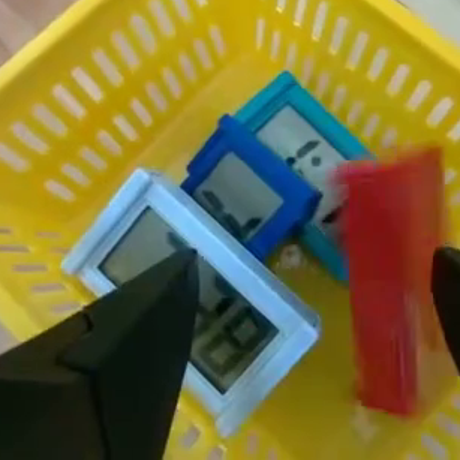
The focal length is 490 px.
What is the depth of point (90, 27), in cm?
12.2
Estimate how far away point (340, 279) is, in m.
0.146
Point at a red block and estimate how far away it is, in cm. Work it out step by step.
Pixel: (391, 215)
Opposite edges: (388, 162), (410, 413)
Size in the image = √((410 − 388)² + (413 − 162)²) = 252 px
Real size ≈ 6.4 cm
Distance = focal length × real size ÷ size in the image = 490 × 6.4 ÷ 252 = 12.4 cm
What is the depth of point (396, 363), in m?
0.122
